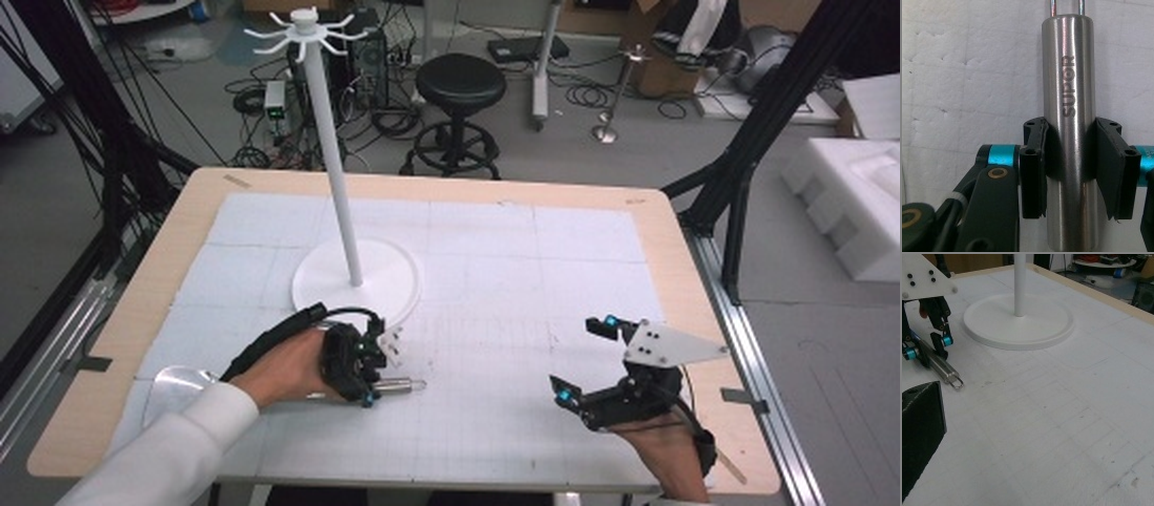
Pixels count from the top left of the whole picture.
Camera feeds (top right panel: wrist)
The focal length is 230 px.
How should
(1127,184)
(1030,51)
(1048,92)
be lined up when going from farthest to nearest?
1. (1030,51)
2. (1048,92)
3. (1127,184)

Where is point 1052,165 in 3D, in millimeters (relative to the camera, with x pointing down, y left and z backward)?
(15, -9, -86)

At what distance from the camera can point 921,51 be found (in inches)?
4.34

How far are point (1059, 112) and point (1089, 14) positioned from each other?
54 millimetres

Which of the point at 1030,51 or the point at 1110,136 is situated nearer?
the point at 1110,136

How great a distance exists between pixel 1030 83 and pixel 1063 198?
54mm

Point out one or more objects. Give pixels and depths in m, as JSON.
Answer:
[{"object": "steel handle", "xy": [1070, 130], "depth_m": 0.082}]

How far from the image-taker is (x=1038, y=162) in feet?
0.223

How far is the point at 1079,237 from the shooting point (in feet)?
0.274

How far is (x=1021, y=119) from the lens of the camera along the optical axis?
10.9 cm

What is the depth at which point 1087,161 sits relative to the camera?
8.3cm

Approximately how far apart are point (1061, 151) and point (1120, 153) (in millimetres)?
23

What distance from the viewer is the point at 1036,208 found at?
72 millimetres

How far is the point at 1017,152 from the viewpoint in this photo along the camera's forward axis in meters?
0.075

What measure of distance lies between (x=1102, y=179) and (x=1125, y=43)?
65mm

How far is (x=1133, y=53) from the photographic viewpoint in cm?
10.3

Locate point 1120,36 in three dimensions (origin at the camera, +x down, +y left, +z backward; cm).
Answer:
(-4.2, -4.4, -10.3)

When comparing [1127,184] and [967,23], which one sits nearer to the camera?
[1127,184]
